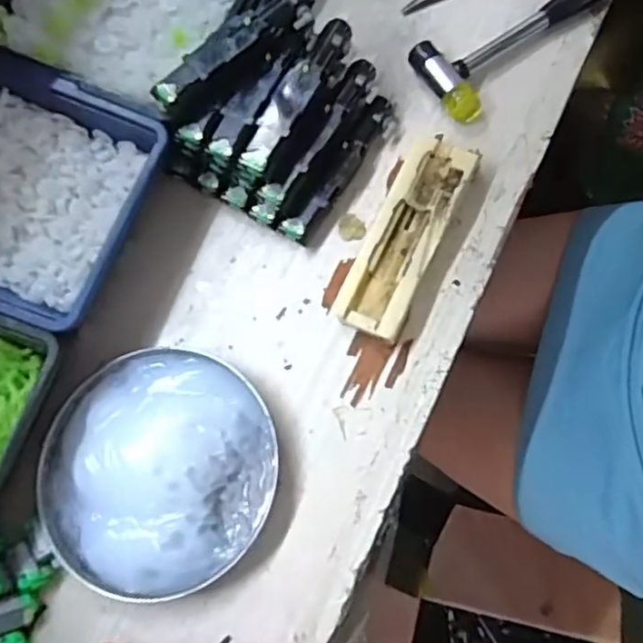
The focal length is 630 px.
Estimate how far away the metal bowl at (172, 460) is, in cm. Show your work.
Edge pixels: (154, 347), (154, 604)
Real span ≈ 15.7 cm
Apparent span = 604 - 347 = 257 px
Distance from the camera = focal length * real span / apparent span = 630 * 15.7 / 257 = 38.5 cm
